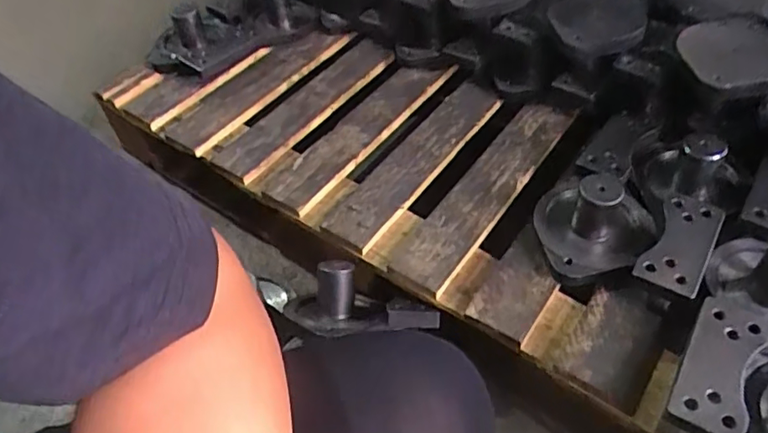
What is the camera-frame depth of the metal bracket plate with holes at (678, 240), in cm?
65.8
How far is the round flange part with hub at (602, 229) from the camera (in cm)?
68.8
